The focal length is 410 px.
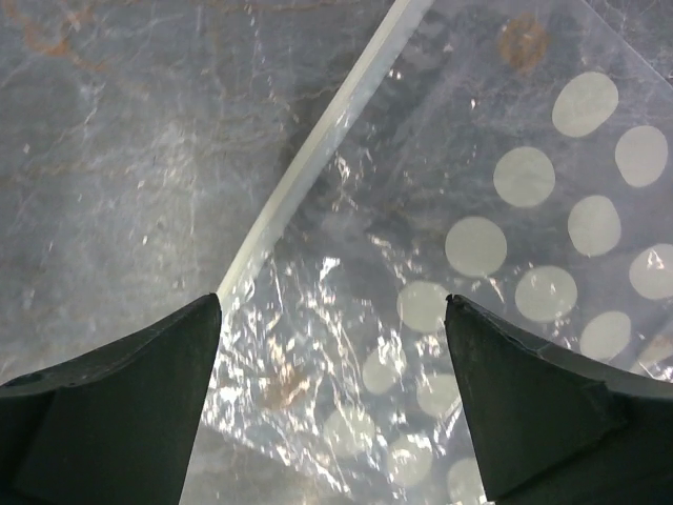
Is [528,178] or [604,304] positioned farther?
[604,304]

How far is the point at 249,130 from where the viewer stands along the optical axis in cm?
18.4

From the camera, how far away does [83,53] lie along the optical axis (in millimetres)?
169

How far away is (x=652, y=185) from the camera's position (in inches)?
8.08

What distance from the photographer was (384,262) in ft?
0.681

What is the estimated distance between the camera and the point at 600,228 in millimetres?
210

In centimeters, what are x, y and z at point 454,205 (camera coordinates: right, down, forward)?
(5.8, -2.4, 20.1)

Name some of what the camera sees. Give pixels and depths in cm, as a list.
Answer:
- pale strip (314, 159): 19.0 cm

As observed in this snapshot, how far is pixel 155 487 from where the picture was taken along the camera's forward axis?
9.7 cm

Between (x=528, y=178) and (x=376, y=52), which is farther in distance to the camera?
(x=528, y=178)

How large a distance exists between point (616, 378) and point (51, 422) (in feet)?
0.322

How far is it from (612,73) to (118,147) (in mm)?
227

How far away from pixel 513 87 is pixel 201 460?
0.846ft

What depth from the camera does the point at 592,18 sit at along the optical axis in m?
0.179

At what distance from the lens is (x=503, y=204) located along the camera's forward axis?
0.665ft

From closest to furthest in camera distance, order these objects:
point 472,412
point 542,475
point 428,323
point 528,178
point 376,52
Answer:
point 542,475
point 472,412
point 376,52
point 528,178
point 428,323

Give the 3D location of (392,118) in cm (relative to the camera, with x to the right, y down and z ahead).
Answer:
(2.6, -6.2, 18.6)

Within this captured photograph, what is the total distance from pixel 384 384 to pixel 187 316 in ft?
0.464
